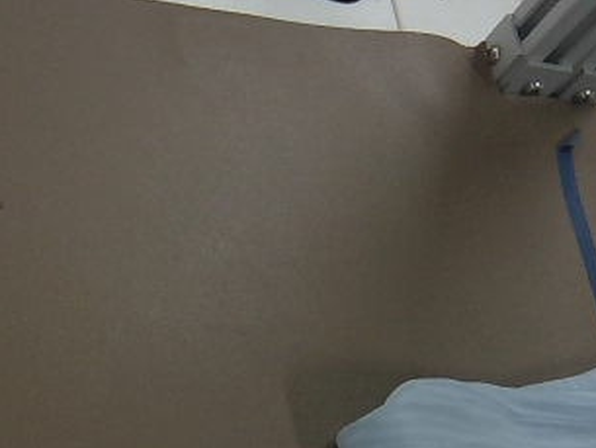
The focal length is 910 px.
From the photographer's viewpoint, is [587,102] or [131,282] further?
[587,102]

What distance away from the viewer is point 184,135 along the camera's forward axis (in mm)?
385

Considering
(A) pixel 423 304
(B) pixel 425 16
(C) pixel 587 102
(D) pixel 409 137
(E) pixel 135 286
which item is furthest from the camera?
(B) pixel 425 16

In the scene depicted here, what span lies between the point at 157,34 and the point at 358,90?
3.85 inches

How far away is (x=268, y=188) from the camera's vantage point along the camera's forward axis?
1.273 ft

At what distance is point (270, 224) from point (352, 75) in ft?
0.33

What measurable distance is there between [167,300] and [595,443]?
0.610 feet

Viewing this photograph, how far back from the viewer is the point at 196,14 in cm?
42.3

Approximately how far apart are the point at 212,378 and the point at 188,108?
123 mm

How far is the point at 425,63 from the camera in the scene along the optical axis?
467mm

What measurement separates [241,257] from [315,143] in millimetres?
73

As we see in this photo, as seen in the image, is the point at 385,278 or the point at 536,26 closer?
the point at 385,278

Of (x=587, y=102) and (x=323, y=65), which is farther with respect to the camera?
(x=587, y=102)

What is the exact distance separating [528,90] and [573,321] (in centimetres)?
12.2

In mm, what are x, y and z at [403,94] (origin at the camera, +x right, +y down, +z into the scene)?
(49, -61, 449)

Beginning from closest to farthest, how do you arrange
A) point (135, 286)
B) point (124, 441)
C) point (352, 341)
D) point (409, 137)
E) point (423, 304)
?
point (124, 441)
point (135, 286)
point (352, 341)
point (423, 304)
point (409, 137)

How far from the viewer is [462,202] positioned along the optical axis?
0.43 meters

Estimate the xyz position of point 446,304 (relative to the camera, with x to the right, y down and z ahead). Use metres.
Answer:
(0.063, 0.035, 0.396)

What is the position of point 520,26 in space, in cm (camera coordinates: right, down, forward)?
(10.6, -9.4, 46.4)

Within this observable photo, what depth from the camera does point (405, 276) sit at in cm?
39.4

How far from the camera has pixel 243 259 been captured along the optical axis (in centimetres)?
36.5

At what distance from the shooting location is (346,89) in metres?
0.44

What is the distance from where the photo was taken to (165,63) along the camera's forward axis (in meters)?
0.40
